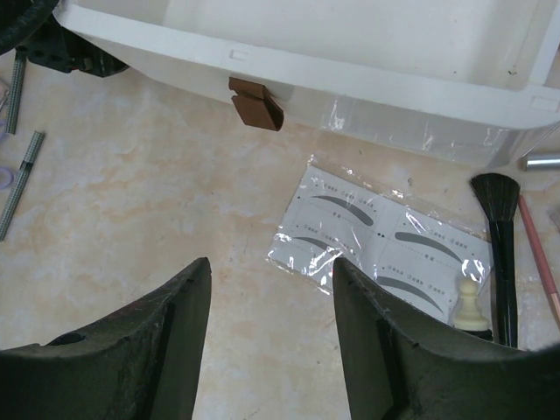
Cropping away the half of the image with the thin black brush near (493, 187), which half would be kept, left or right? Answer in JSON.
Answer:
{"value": "left"}
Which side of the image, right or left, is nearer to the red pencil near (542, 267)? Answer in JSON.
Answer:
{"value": "right"}
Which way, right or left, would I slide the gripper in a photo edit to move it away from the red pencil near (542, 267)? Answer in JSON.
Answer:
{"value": "left"}
